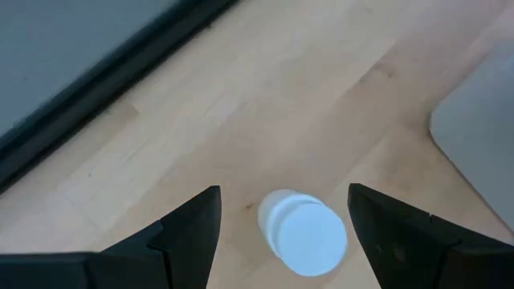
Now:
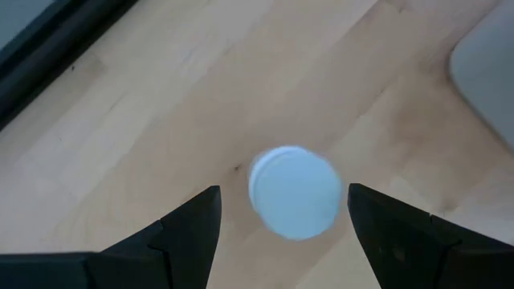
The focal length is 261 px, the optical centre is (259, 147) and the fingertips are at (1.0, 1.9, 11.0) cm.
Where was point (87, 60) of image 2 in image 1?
[120, 106]
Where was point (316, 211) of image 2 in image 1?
[326, 252]
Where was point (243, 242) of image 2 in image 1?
[253, 273]
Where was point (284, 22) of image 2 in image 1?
[293, 82]
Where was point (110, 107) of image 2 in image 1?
[137, 149]
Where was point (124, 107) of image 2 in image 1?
[150, 150]
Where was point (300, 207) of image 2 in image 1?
[313, 248]
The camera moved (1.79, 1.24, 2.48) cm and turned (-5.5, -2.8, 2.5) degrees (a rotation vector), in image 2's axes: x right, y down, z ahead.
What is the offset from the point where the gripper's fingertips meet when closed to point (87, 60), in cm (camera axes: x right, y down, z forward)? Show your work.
In image 1: (120, 106)
Lens distortion: small
With the camera's turn undone = (120, 106) rotated by (5.5, 2.8, -2.5) degrees = (131, 87)
Disparity in x = 131 - 87 = 44 px
Pixels from centre = 131 - 259 = -128 px
Depth = (focal length * move right - pixels from centre * move ahead) / disparity = (261 * 1.79 - (-128) * 2.48) / 44 = (467.19 - (-317.44)) / 44 = 784.63 / 44 = 17.8 cm
Right of the camera: about -11.9 cm
Down from the camera: about -6.0 cm
Offset = (right, down, depth) - fingertips = (-11.9, -6.0, 17.8) - (1.0, 1.9, 11.0) = (-12.9, -7.9, 6.8) cm
Would closing now pinch that exact spot? no
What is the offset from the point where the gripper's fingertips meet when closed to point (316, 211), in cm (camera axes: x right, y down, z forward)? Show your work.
In image 1: (326, 252)
Lens distortion: small
With the camera's turn undone = (326, 252) rotated by (5.5, 2.8, -2.5) degrees = (341, 222)
Disparity in x = 341 - 316 = 25 px
Pixels from centre = 341 - 259 = 82 px
Depth = (focal length * move right - pixels from centre * move ahead) / disparity = (261 * 1.79 - 82 * 2.48) / 25 = (467.19 - 203.36) / 25 = 263.83 / 25 = 10.6 cm
Right of the camera = (x - centre x) * depth / focal length = (316 - 259) * 10.6 / 261 = 2.3 cm
Down from the camera = (y - centre y) * depth / focal length = (211 - 147) * 10.6 / 261 = 2.6 cm
Offset = (right, down, depth) - fingertips = (2.3, 2.6, 10.6) - (1.0, 1.9, 11.0) = (1.3, 0.7, -0.4) cm
Would closing now pinch that exact spot? yes
